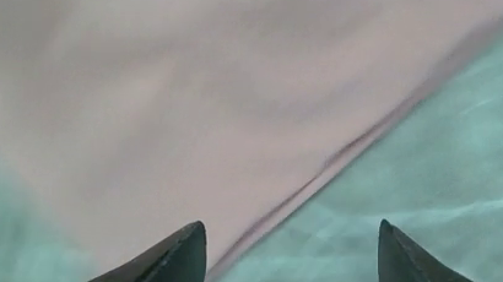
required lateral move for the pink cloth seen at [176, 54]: Left
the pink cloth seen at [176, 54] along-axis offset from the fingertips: 117 mm
